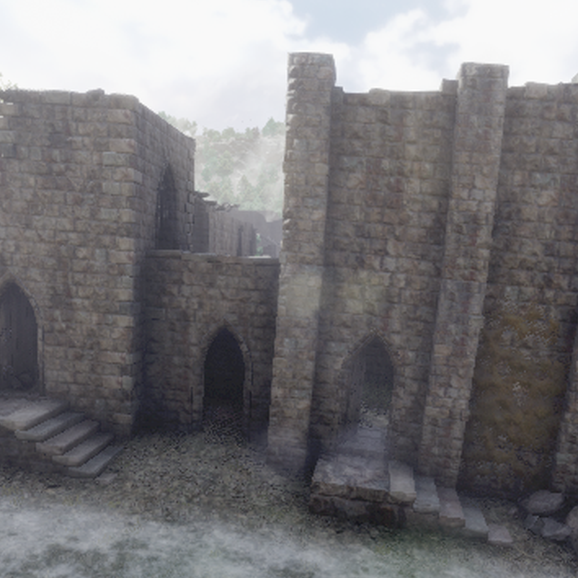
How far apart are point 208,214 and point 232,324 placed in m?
14.5

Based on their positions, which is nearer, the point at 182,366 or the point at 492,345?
the point at 492,345

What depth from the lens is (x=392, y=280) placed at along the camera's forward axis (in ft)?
53.7

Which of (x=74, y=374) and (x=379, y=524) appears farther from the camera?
(x=74, y=374)

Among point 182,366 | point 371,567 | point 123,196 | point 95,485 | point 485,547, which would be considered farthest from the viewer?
point 182,366

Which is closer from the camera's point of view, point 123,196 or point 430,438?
point 430,438

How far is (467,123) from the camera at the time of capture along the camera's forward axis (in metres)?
15.4

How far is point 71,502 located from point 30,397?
506 cm

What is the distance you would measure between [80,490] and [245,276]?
8.34 m

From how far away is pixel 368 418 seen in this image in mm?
20439

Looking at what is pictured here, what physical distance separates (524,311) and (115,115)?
1387cm

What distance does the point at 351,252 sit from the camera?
54.4ft

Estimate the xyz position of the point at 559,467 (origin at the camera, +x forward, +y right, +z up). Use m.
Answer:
(15.26, 8.53, -5.63)

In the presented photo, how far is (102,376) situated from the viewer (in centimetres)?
1776

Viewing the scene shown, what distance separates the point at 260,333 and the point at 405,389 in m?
5.29

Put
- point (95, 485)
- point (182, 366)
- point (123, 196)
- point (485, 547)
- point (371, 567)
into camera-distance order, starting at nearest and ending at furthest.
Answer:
point (371, 567) < point (485, 547) < point (95, 485) < point (123, 196) < point (182, 366)

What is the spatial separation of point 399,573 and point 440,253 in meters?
9.33

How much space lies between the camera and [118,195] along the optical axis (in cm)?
1736

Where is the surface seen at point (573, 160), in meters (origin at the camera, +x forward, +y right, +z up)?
(15.32, 8.34, 3.66)

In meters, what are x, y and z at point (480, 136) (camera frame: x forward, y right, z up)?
(15.39, 5.55, 4.28)

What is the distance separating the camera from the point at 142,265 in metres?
18.3

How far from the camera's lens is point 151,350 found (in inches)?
734

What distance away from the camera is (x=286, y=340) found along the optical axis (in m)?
16.6
